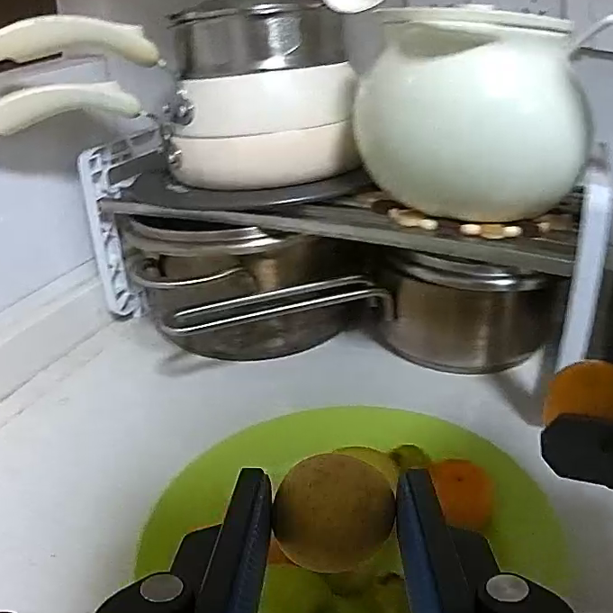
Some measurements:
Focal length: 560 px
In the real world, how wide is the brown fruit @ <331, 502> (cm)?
2.7 cm

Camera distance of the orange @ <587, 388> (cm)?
14.8 cm

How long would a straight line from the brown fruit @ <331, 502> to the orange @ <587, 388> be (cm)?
8.3 cm

